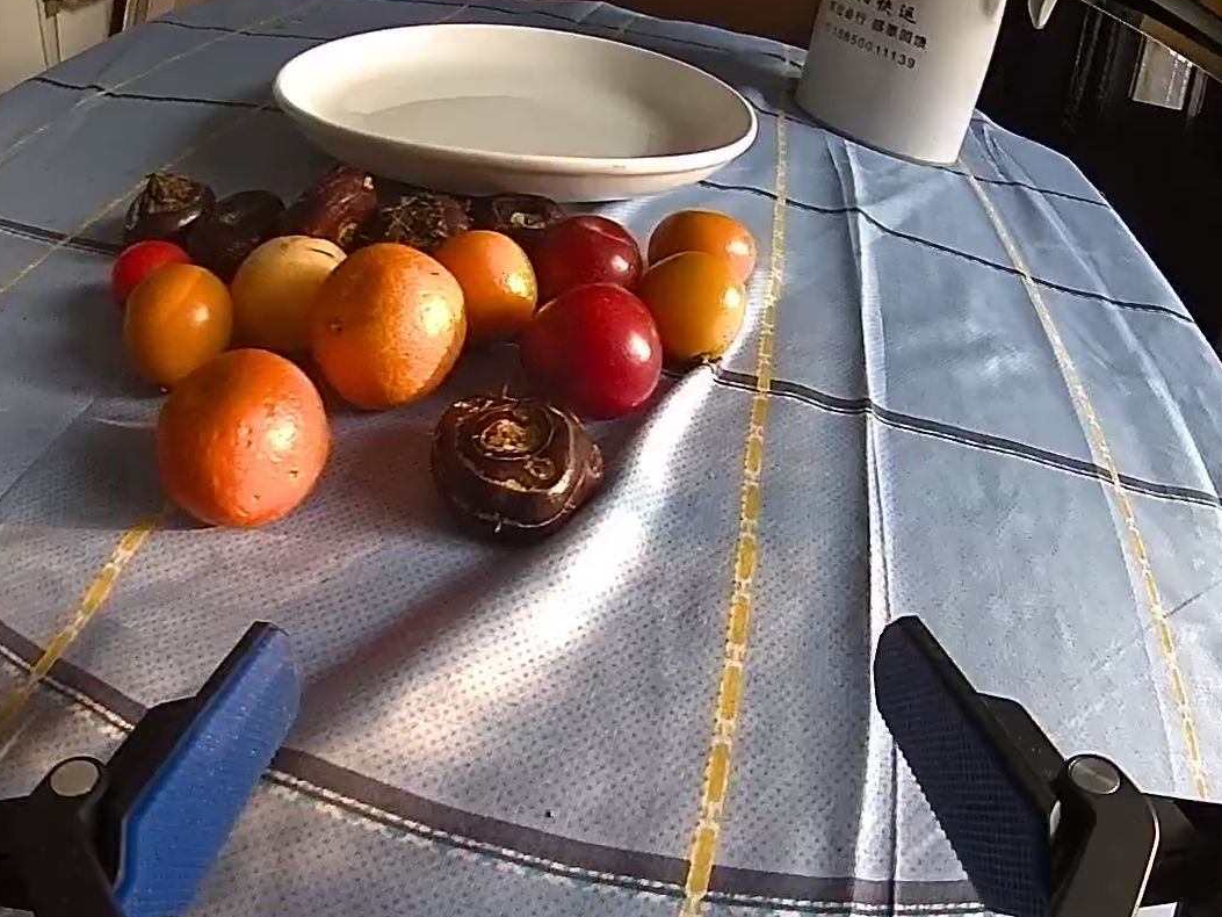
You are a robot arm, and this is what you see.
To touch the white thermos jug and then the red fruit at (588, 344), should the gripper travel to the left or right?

left

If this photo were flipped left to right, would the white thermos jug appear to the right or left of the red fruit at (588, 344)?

left

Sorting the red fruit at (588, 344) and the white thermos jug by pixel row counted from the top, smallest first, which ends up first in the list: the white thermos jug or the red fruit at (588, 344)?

the white thermos jug

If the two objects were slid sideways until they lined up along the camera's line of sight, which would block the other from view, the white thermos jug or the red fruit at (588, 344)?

the red fruit

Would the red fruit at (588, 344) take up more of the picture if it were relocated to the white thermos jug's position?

no

